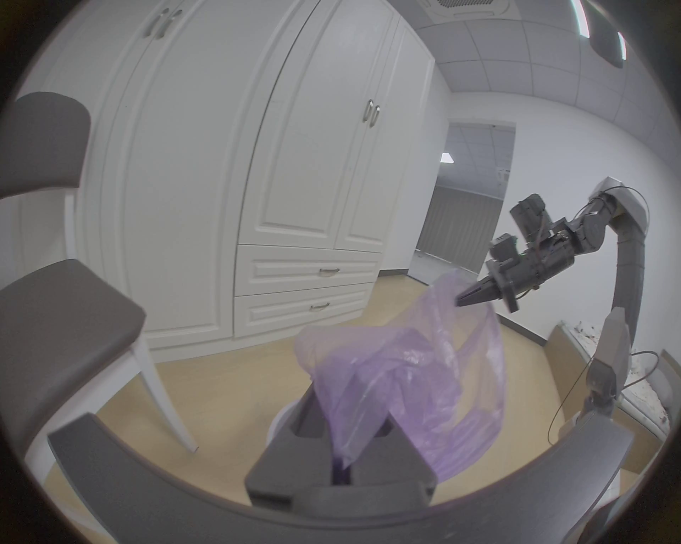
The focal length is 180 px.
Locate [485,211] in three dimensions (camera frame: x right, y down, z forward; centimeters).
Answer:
(436.6, -183.6, 444.6)

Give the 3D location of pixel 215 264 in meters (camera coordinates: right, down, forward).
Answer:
(-0.375, -0.027, 0.492)

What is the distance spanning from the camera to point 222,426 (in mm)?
370

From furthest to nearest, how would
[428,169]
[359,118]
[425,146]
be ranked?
[428,169], [425,146], [359,118]

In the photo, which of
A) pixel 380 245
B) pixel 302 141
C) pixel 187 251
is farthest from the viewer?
pixel 380 245

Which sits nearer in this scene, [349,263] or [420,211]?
[349,263]

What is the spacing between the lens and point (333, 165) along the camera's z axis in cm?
61.9

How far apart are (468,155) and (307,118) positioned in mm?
4742

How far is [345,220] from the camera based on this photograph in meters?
0.768

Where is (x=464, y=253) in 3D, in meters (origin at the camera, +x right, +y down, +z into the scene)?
(3.711, -0.592, 4.822)

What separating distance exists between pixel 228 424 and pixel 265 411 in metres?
0.123

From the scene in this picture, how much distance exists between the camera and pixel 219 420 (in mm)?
383

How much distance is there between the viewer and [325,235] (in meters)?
0.731

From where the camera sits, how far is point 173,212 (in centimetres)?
36.1

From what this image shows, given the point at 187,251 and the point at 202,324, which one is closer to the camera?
the point at 187,251

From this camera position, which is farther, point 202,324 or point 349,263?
point 349,263

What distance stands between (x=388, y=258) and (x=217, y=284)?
195.9 cm

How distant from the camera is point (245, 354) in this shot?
662mm

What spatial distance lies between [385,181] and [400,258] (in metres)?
1.698

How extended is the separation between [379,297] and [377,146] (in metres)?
1.193

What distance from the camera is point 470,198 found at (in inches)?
188.07

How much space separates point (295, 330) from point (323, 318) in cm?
16.3

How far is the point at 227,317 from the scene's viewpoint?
58.2 cm
